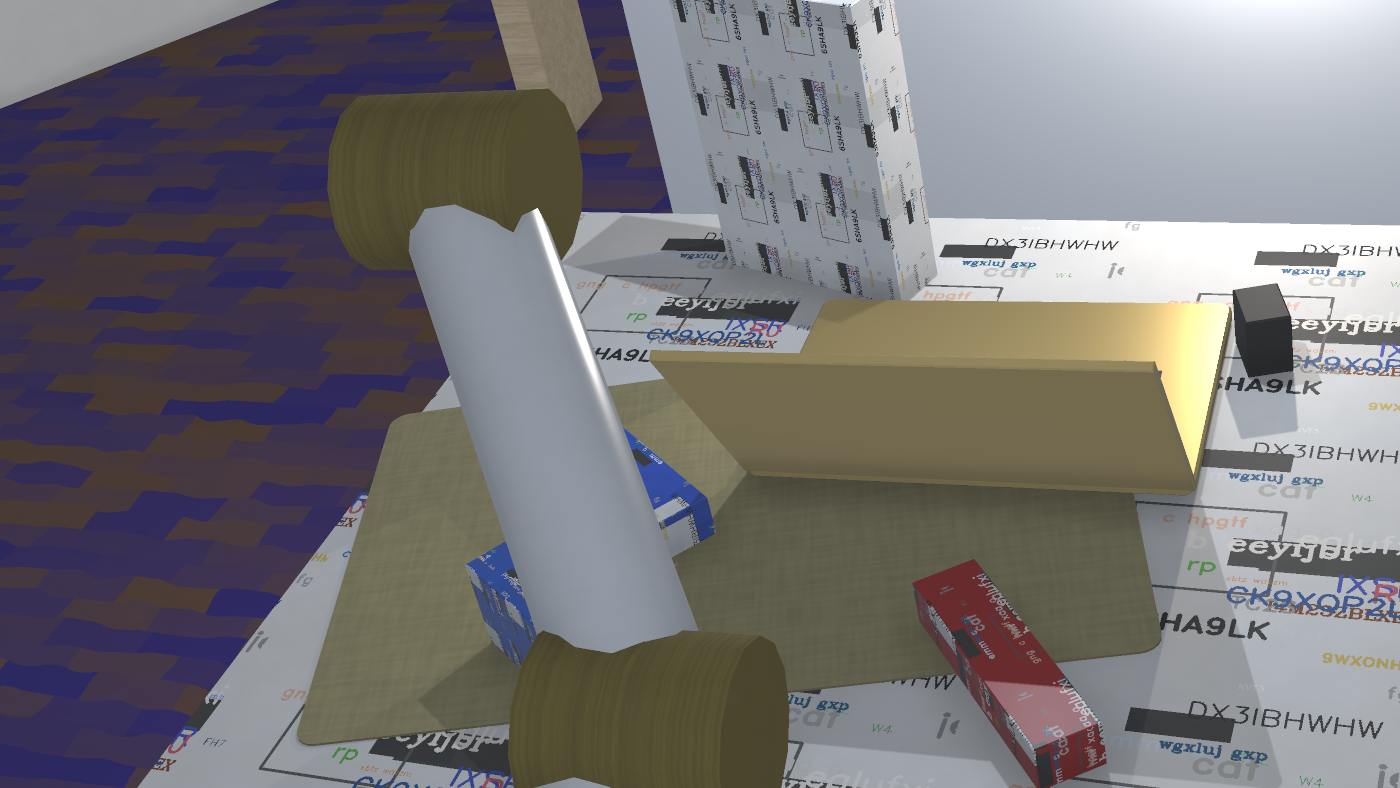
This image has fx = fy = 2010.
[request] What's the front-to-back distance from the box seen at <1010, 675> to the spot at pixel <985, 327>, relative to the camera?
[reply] roughly 0.37 m
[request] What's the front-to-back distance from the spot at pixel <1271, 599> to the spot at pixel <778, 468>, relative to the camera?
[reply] roughly 0.21 m
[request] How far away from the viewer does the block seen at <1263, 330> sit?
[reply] roughly 1.54 m
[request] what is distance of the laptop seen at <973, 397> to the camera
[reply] roughly 1.36 m
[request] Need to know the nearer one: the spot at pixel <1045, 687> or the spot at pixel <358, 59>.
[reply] the spot at pixel <1045, 687>
